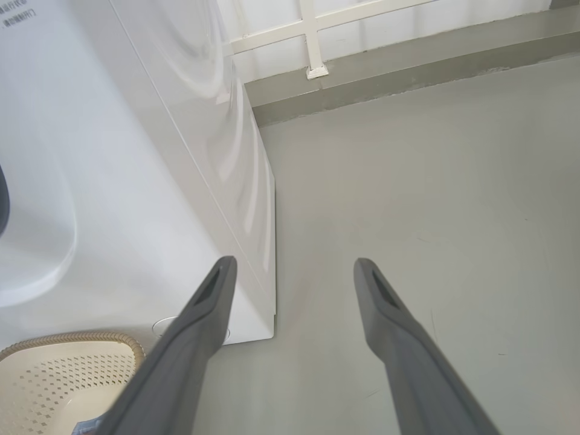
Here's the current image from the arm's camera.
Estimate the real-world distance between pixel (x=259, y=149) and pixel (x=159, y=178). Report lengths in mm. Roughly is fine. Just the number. 386
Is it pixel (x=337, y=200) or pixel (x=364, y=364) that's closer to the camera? pixel (x=364, y=364)
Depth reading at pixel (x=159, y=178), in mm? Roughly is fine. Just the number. 228
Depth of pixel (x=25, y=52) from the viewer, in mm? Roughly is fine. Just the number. 162
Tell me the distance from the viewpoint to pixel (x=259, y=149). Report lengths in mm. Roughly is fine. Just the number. 597
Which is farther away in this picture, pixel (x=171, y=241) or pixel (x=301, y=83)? pixel (x=301, y=83)
